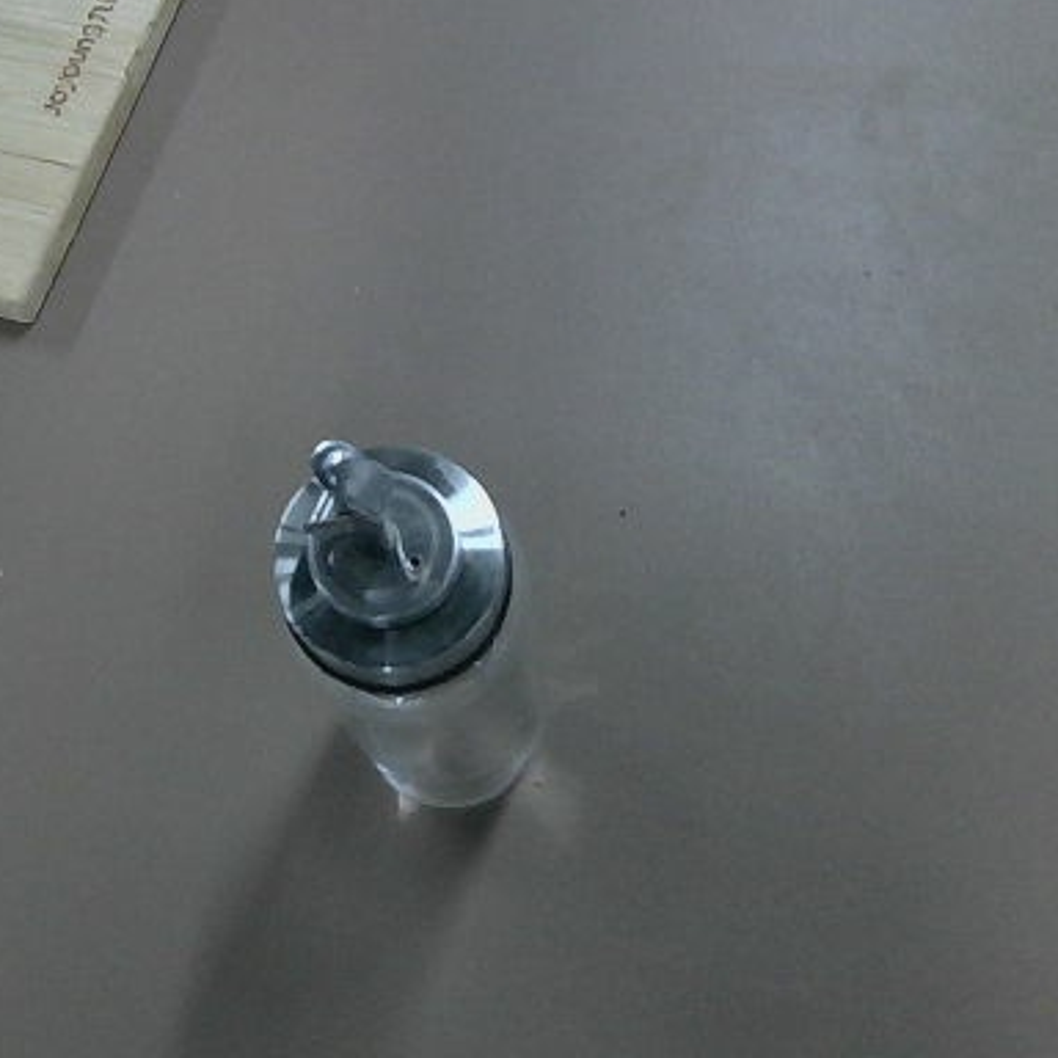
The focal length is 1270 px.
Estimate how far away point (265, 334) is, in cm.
48.4
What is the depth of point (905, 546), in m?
0.422
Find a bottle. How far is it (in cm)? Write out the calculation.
Location: (392, 555)
Opposite edges: (297, 640), (509, 606)
Apparent span = √((509 - 297)² + (640 - 606)²) = 215 px
Real span ≈ 4.6 cm
Distance = focal length · real span / apparent span = 1270 · 4.6 / 215 = 27.2 cm
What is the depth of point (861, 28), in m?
0.507
